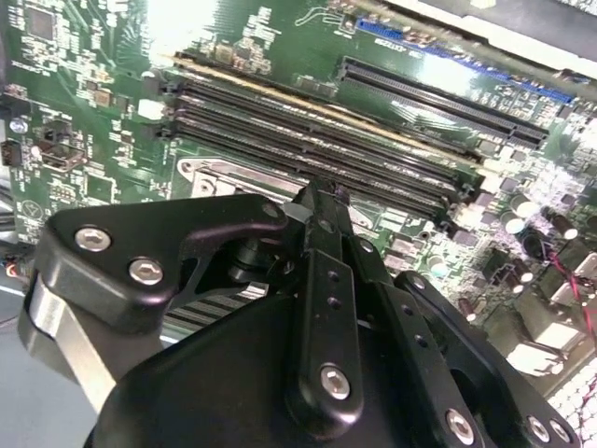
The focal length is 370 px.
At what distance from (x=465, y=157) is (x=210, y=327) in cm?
12.9

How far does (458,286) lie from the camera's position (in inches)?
8.00

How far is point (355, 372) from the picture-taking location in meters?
0.067

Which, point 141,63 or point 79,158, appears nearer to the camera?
point 141,63

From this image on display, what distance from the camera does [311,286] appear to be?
8.5 centimetres

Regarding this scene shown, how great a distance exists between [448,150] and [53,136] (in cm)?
18.6

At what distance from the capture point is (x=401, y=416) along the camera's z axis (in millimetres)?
71

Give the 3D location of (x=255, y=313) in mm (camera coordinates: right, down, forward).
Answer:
(-9, 19, 79)

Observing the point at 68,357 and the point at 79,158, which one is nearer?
the point at 68,357

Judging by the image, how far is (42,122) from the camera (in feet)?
0.603

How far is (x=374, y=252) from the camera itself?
12.4cm

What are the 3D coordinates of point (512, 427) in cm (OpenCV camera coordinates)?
(4.6, 4.4, 7.7)

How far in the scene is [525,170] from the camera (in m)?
0.168

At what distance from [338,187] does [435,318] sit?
2.79 inches

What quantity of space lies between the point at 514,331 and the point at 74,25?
255 millimetres

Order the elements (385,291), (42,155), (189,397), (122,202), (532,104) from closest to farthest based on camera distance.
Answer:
(189,397)
(385,291)
(532,104)
(42,155)
(122,202)

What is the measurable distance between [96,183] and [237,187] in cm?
7.9

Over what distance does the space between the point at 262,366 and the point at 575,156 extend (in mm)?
171

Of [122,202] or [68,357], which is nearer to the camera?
[68,357]

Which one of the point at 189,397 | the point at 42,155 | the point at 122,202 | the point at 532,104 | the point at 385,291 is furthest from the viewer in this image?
the point at 122,202

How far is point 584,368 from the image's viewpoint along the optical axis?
0.173m

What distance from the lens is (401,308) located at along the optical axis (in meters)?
0.092

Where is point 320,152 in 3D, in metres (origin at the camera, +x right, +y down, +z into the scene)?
(0.011, -0.032, 0.172)
